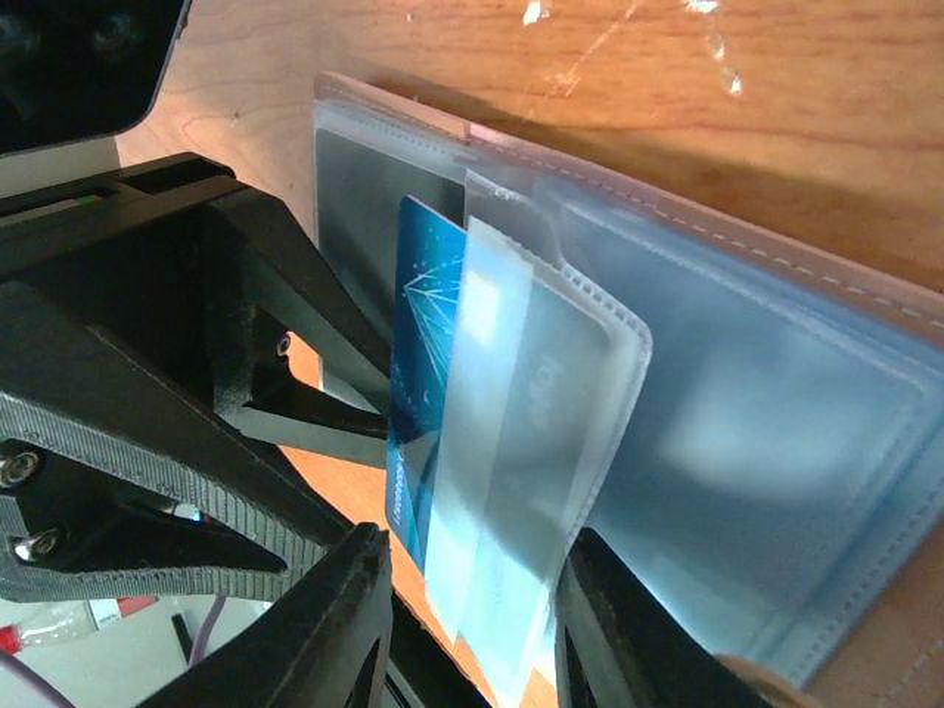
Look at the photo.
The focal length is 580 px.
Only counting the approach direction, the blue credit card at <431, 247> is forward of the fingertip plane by 0.028m.
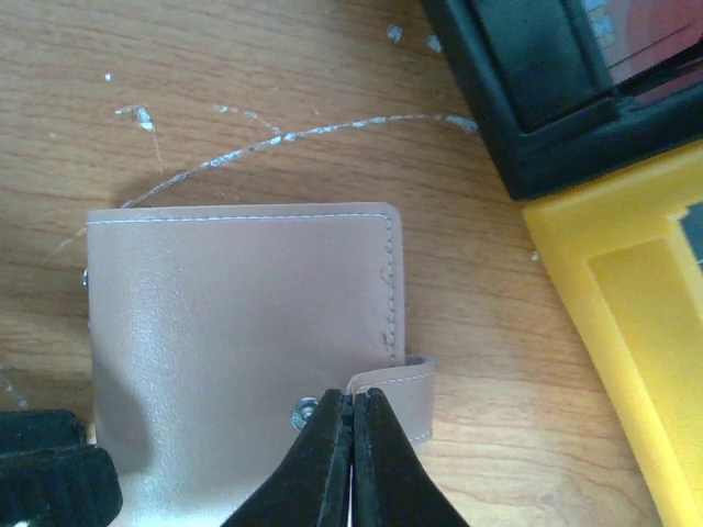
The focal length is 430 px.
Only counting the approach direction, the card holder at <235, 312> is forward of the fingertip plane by 0.020m.
